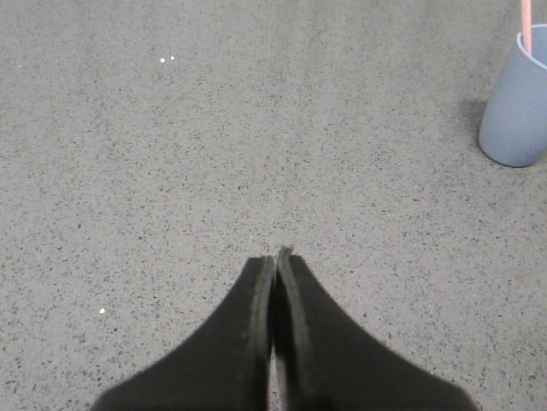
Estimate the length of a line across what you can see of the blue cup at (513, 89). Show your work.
Physical span: about 10.8 cm
Edges: (513, 46), (513, 166)
Span in pixels = 166 - 46 = 120 px
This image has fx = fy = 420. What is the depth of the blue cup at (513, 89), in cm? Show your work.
Depth = focal length * physical span / span in pixels = 420 * 10.8 / 120 = 37.8 cm
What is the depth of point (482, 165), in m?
0.389
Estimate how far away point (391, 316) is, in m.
0.290
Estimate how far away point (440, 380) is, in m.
0.064
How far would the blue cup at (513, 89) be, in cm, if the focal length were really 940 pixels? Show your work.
Depth = focal length * physical span / span in pixels = 940 * 10.8 / 120 = 84.6 cm
